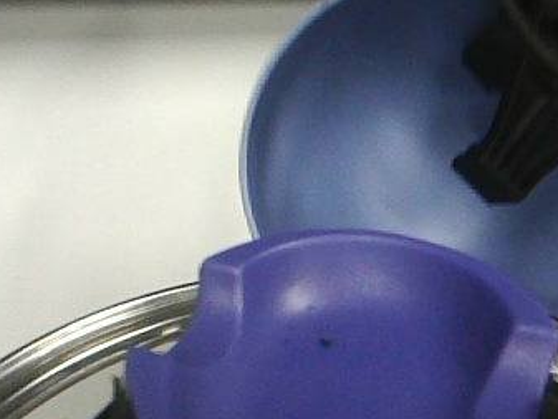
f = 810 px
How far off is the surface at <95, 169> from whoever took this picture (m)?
0.49 meters
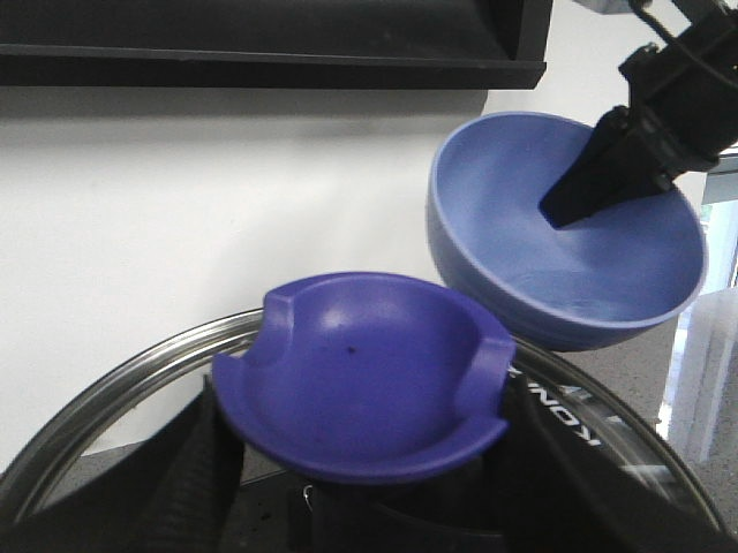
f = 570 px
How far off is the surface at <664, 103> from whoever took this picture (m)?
0.29 meters
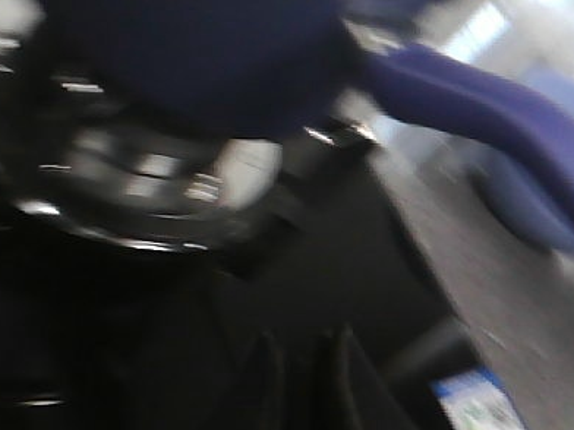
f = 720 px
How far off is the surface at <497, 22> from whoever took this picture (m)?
0.73 meters
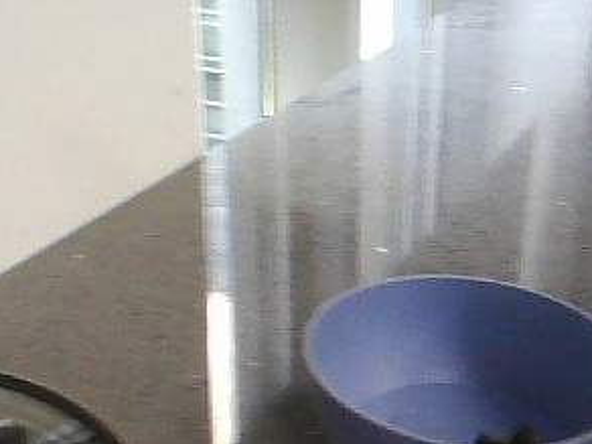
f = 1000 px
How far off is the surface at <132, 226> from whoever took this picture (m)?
0.73 meters
